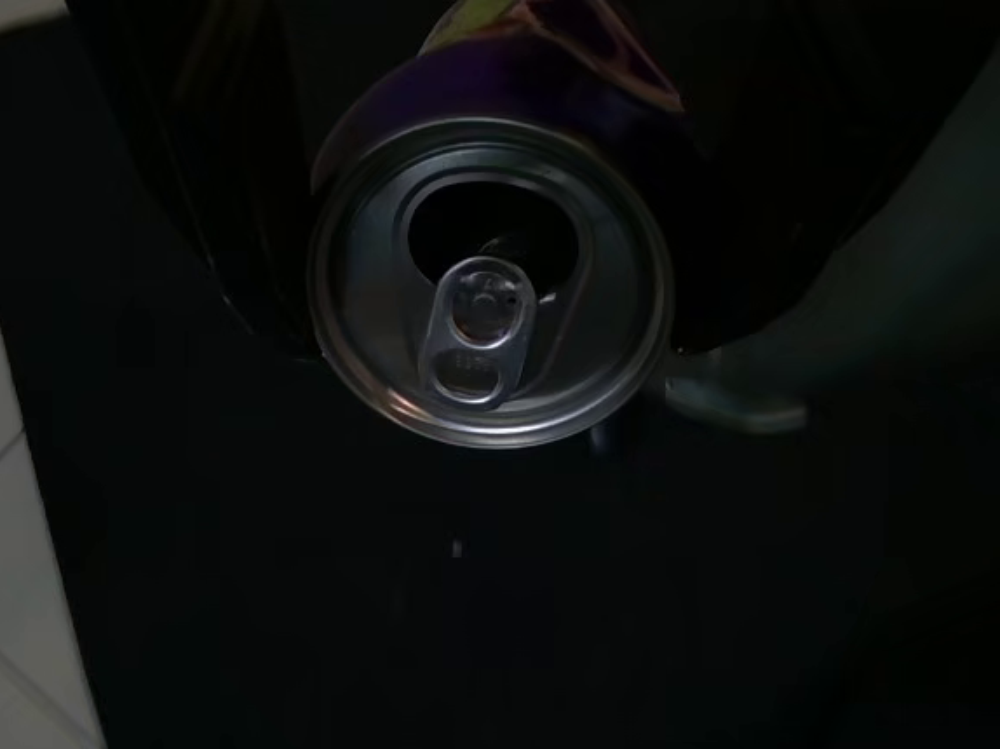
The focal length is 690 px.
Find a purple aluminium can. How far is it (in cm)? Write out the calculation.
Pixel: (506, 187)
Edge pixels: (322, 212), (693, 231)
Apparent span = sqrt((693 - 322)**2 + (231 - 212)**2) = 371 px
True span ~ 4.4 cm
Depth = focal length * true span / apparent span = 690 * 4.4 / 371 = 8.2 cm
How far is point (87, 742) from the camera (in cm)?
60.5
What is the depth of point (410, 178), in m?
0.08
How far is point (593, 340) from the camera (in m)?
0.09
